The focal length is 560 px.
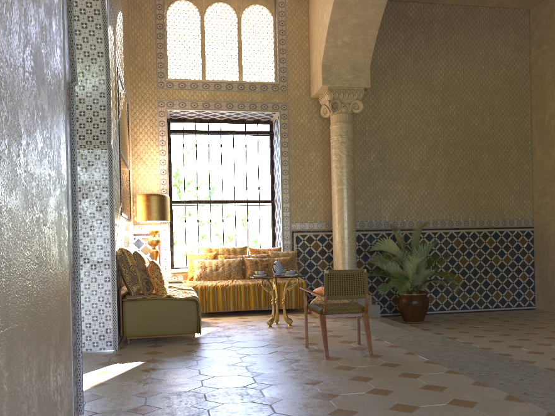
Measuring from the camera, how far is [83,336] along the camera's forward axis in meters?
8.37

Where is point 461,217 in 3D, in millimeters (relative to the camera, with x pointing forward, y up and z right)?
(15128, -270, 4982)

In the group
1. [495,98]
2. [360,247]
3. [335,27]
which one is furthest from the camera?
[495,98]

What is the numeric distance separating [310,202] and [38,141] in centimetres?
1079

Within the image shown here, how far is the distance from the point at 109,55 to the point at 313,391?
5900 millimetres

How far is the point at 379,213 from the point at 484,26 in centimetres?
599

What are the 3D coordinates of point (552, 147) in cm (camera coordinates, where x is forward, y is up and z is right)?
(1484, 157, 726)

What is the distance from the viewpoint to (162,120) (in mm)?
13815

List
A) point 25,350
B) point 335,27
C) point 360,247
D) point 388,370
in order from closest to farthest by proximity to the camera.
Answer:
point 25,350 → point 388,370 → point 335,27 → point 360,247

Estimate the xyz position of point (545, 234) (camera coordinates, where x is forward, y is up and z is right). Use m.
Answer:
(15.04, -0.71, 7.24)

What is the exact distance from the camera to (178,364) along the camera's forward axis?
7.33 metres

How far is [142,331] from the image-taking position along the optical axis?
890cm

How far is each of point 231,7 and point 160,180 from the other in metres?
4.81

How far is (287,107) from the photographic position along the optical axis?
1444 cm

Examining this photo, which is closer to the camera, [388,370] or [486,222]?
[388,370]

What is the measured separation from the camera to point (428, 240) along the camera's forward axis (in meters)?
14.9

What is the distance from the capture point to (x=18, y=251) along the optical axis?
3264mm

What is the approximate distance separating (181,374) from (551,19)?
13.7 meters

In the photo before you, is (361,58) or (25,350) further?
(361,58)

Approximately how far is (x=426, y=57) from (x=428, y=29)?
0.76 m

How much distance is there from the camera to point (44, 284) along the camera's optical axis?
390 centimetres

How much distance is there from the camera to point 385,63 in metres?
15.0

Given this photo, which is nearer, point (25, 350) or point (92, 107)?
point (25, 350)
